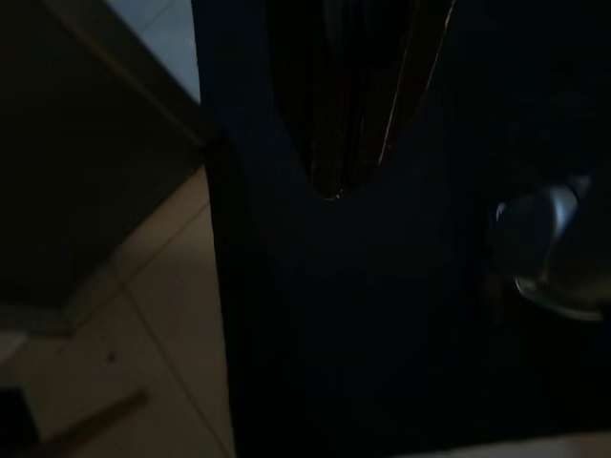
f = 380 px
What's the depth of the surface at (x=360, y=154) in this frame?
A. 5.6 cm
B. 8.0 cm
B
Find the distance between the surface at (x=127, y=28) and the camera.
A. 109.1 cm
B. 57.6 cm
B
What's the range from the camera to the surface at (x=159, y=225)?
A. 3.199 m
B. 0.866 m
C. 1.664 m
B
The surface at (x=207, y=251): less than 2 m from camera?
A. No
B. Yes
B
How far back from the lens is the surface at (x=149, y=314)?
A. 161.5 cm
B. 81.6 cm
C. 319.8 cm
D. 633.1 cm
B
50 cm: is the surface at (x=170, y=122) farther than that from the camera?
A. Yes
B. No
A
